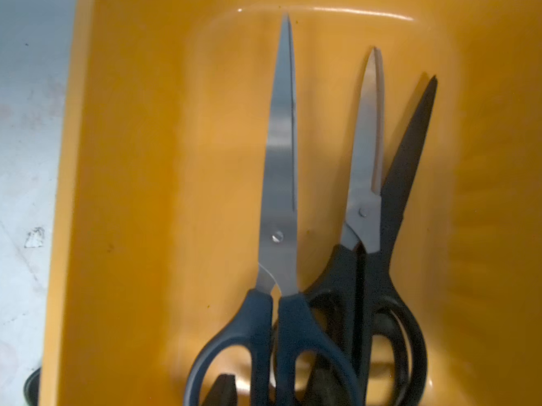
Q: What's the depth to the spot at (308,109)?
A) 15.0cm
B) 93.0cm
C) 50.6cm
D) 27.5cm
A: A) 15.0cm
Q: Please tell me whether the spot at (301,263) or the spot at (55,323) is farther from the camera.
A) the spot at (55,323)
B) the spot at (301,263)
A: B) the spot at (301,263)
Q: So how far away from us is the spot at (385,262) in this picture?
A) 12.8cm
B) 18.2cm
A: A) 12.8cm
